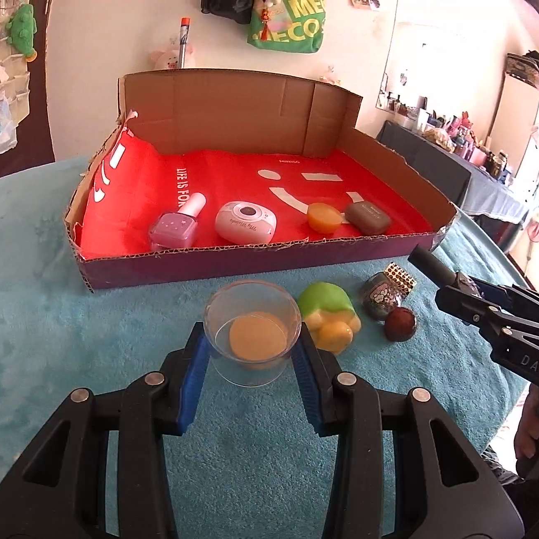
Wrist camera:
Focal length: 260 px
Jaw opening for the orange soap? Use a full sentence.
The width of the orange soap is 36 mm.
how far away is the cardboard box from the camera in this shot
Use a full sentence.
From the viewpoint of this photo, the cardboard box is 310 mm away.
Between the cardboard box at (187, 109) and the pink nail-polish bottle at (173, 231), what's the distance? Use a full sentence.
Taking depth into account, the cardboard box at (187, 109) and the pink nail-polish bottle at (173, 231) are 229 mm apart.
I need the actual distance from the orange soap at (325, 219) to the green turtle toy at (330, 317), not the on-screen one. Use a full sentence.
Taking depth into account, the orange soap at (325, 219) and the green turtle toy at (330, 317) are 121 mm apart.
